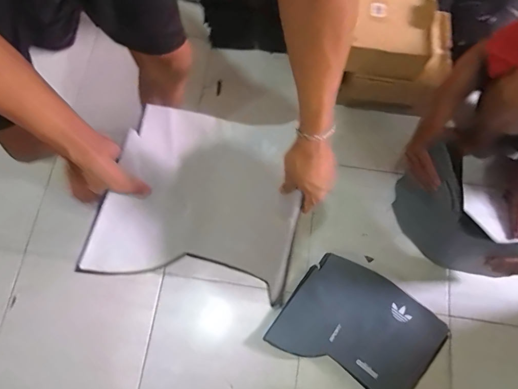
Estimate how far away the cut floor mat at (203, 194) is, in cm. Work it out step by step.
Opposite edges: (99, 204), (294, 240)
True size: about 33.6 cm
Size in pixels = sqrt((294 - 99)^2 + (240 - 204)^2) = 198 px
Focal length: about 360 px
Depth = focal length * true size / size in pixels = 360 * 33.6 / 198 = 61.1 cm
